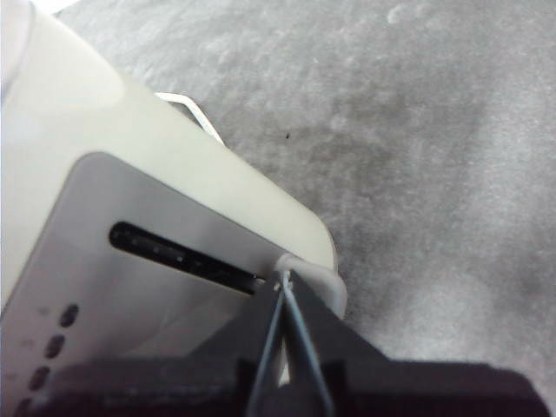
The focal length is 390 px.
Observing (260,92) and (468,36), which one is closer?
(468,36)

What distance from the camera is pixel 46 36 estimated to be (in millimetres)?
91

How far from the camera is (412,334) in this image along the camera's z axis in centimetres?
18.1

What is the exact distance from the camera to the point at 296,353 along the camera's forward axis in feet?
0.34

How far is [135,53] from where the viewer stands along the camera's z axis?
48.3cm

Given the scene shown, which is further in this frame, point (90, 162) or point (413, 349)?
point (413, 349)

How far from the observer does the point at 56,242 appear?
0.09 meters

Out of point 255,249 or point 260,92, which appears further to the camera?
point 260,92

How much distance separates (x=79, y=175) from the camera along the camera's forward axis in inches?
3.59

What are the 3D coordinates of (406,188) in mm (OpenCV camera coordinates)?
(65, -10, 211)

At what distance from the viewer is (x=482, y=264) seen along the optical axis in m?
0.18

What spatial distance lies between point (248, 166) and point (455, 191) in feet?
0.36

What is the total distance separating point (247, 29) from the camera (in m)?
0.36

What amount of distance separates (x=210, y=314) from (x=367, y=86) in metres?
0.19

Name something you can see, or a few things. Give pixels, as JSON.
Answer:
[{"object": "lever", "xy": [310, 276]}]

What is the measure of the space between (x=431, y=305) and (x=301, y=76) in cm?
19.3

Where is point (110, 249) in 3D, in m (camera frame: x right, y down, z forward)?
(-0.043, 0.011, 0.097)

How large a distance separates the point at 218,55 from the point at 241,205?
28.3 centimetres
